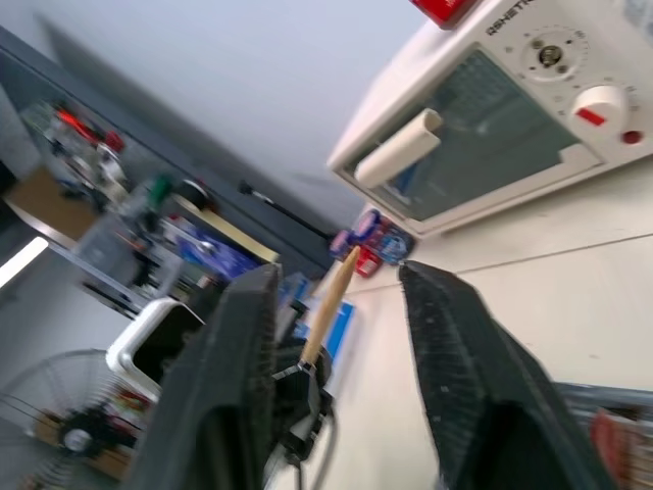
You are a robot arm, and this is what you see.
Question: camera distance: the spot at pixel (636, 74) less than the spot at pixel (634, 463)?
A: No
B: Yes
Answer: A: No

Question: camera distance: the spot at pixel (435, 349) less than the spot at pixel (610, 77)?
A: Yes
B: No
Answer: A: Yes

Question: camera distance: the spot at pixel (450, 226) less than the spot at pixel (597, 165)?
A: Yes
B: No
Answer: B: No

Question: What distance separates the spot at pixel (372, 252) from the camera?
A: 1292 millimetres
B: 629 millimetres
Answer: B: 629 millimetres

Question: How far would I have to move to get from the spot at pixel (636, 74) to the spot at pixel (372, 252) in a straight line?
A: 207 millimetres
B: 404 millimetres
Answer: B: 404 millimetres

